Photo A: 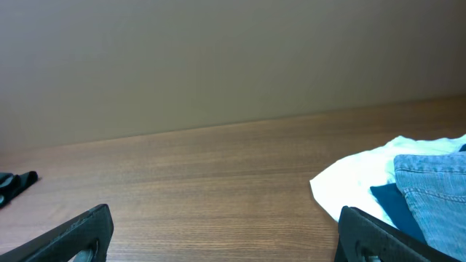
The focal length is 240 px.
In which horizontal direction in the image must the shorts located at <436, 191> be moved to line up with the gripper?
left
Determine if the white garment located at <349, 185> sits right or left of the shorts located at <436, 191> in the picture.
left
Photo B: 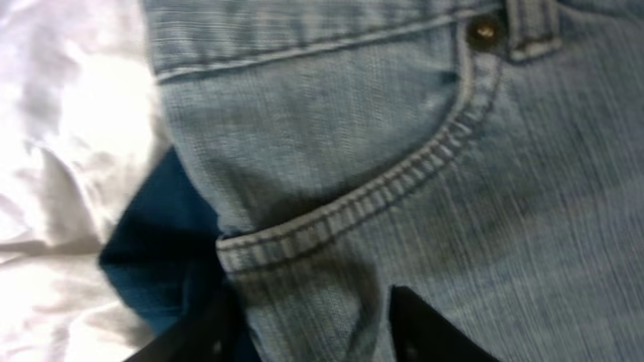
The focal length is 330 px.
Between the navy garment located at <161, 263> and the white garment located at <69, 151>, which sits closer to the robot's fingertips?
the navy garment
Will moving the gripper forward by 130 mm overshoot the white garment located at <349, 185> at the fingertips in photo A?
nope
